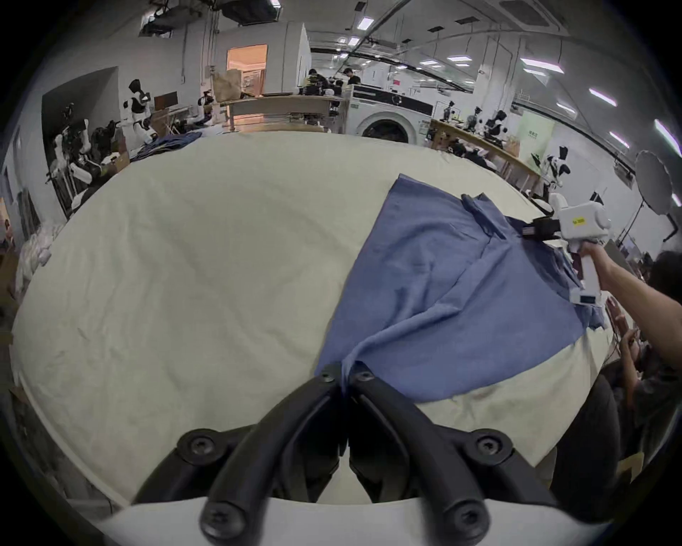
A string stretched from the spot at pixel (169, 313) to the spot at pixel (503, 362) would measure 34 centimetres.
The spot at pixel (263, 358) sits 15 centimetres from the camera.
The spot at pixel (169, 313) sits 15 centimetres from the camera.
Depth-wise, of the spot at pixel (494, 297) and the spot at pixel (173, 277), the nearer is the spot at pixel (173, 277).
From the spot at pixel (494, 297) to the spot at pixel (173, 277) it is 38 centimetres.
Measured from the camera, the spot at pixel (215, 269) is 19 centimetres away.
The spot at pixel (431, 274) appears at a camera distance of 22 centimetres.
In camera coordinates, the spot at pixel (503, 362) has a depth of 15 centimetres.
